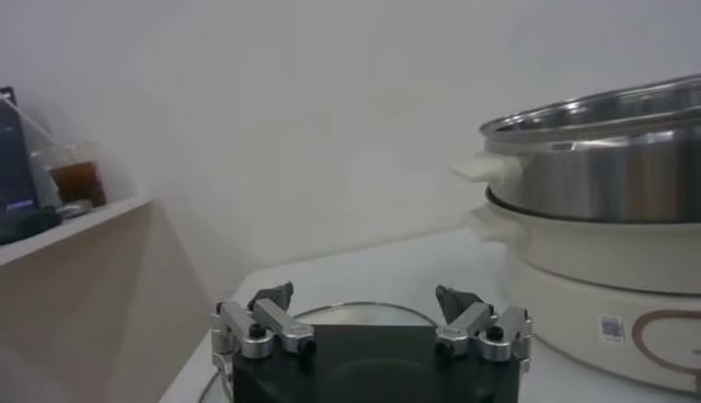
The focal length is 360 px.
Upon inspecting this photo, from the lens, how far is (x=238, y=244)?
76.3 centimetres

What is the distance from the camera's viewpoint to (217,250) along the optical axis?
2.519 feet

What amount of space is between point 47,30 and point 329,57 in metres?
0.517

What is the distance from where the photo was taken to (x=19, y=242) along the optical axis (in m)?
0.490

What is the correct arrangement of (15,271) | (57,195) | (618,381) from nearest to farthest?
1. (618,381)
2. (57,195)
3. (15,271)

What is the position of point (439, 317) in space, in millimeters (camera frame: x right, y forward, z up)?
(111, 457, -145)

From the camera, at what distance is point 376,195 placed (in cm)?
72.5

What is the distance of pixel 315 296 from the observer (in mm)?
589

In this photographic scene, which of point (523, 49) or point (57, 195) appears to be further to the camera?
point (57, 195)

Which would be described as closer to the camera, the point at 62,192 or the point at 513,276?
the point at 513,276

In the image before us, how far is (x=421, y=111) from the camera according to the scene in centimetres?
67.9

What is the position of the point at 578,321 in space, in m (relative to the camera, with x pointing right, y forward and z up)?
(0.203, 0.320, -0.106)

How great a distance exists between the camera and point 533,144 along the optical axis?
299mm

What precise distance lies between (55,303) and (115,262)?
192 mm

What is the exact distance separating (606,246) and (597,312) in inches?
2.48

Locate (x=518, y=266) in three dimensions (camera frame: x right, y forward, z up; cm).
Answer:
(17.8, 38.3, -6.8)

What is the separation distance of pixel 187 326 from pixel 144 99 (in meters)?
0.503

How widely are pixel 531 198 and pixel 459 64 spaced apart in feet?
1.378

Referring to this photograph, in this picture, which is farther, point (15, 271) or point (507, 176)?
point (15, 271)

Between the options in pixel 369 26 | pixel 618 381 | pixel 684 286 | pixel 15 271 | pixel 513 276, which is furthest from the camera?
pixel 15 271

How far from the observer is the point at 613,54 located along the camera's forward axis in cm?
63.6

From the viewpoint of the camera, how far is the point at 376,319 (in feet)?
1.605

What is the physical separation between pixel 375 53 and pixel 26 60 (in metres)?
0.651
